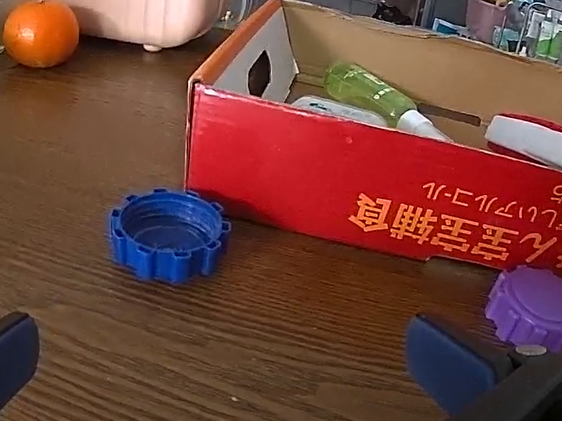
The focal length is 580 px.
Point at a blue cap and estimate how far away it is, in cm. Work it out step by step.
Pixel: (169, 247)
Endpoints: (109, 228), (226, 243)
Size in the image = √((226 − 109)² + (243 − 228)²) = 118 px
Real size ≈ 5.2 cm
Depth = focal length × real size ÷ size in the image = 580 × 5.2 ÷ 118 = 25.6 cm
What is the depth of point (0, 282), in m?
0.238
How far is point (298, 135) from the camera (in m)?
0.263
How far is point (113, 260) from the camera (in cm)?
26.1
